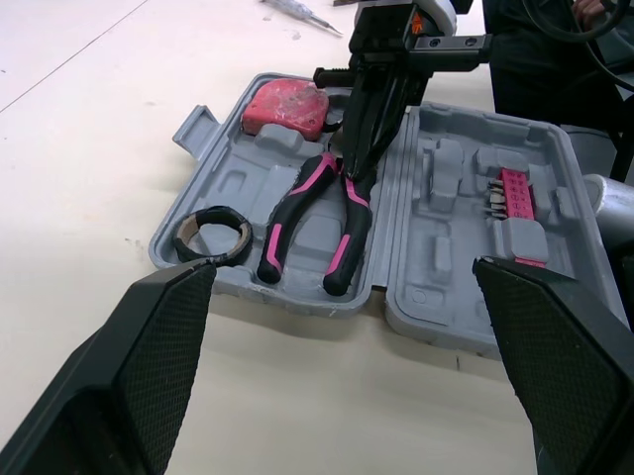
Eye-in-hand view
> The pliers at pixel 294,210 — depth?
Around 22.3 centimeters.
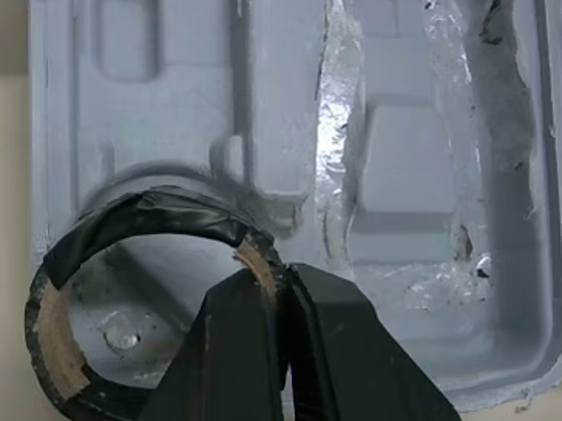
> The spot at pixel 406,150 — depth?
Around 14.6 centimeters.
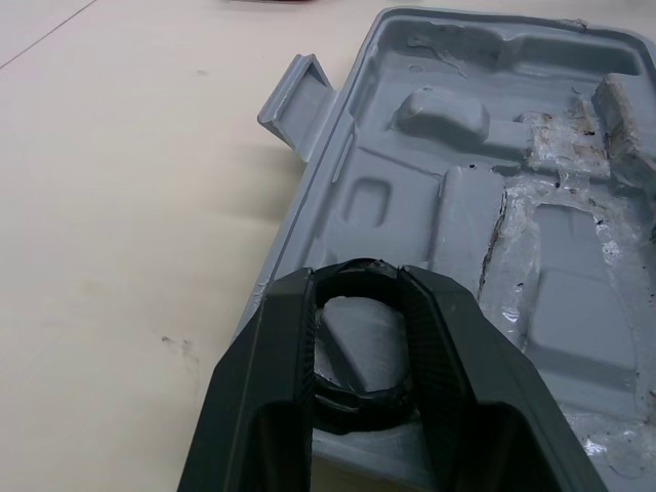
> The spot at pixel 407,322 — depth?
Around 9.7 centimeters.
